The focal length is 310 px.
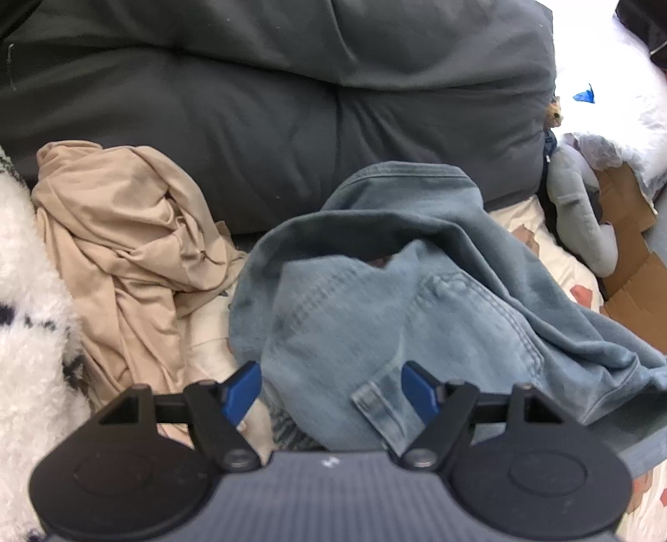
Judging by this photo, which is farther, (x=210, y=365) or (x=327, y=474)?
(x=210, y=365)

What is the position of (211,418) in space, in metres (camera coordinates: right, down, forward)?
(-0.031, 0.034, 0.076)

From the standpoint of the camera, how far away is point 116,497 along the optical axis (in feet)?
0.13

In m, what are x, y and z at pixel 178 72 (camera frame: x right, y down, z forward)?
(-0.136, -0.204, 0.207)

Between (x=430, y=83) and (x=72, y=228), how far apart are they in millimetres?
340

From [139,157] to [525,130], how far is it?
456mm

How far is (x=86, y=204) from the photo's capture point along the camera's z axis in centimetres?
15.9

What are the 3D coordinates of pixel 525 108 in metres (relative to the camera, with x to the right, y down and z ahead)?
(0.264, -0.248, 0.297)

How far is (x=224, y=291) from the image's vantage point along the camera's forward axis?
0.27 metres

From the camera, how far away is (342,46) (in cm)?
20.9

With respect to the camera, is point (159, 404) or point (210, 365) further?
point (210, 365)

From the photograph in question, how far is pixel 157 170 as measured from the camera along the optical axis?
0.667ft

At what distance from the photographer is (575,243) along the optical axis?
0.38 m

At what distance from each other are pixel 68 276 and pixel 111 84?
0.18m

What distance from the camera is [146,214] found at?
191mm

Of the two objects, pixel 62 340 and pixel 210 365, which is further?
pixel 210 365

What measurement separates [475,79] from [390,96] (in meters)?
0.10

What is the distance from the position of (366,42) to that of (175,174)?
0.20 meters

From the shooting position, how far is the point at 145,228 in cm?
19.6

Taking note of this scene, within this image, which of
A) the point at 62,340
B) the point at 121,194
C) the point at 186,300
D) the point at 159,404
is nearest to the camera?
the point at 159,404

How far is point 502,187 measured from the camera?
1.196ft

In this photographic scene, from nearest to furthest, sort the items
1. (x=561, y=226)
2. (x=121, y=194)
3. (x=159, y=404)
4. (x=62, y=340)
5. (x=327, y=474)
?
(x=327, y=474) → (x=159, y=404) → (x=62, y=340) → (x=121, y=194) → (x=561, y=226)

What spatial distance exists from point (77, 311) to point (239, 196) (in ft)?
0.60
